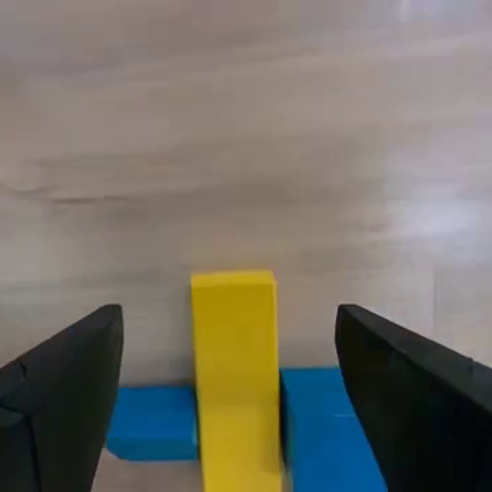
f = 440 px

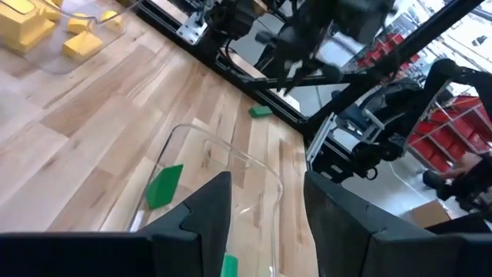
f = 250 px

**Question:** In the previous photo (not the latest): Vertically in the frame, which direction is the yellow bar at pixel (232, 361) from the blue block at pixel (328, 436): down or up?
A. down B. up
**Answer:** B

